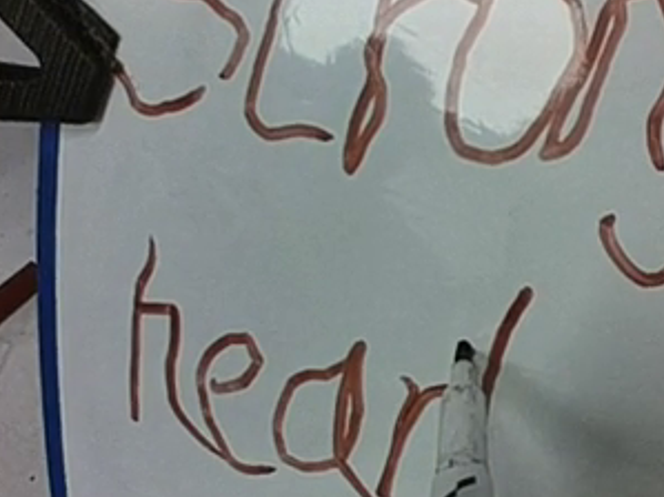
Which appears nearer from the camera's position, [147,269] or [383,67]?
[383,67]

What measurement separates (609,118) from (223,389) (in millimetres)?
100

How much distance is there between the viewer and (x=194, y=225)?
160 mm

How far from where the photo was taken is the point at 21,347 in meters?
0.302

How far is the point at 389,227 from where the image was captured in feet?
0.471

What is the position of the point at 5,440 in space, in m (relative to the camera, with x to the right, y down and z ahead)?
(-0.128, 0.072, 0.273)

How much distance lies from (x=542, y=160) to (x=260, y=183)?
0.056 meters

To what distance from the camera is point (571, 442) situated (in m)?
0.140

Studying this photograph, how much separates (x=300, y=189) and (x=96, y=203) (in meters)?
0.052

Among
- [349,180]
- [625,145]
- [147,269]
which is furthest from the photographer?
[147,269]

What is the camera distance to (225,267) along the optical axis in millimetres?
160

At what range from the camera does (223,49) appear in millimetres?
148

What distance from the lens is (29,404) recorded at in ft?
0.930

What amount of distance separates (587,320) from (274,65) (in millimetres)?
76

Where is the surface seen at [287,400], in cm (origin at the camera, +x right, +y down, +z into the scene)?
(-1.0, 3.2, 16.3)

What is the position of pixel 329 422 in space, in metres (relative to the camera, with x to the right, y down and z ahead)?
(-0.001, 0.037, 0.160)

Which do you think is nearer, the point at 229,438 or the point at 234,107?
the point at 234,107

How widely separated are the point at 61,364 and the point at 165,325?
38 millimetres

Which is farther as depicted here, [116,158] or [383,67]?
[116,158]

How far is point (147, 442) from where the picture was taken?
182mm

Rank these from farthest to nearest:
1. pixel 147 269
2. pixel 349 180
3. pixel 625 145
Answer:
1. pixel 147 269
2. pixel 349 180
3. pixel 625 145

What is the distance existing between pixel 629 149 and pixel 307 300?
6.9cm

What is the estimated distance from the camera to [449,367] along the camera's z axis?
14.6cm
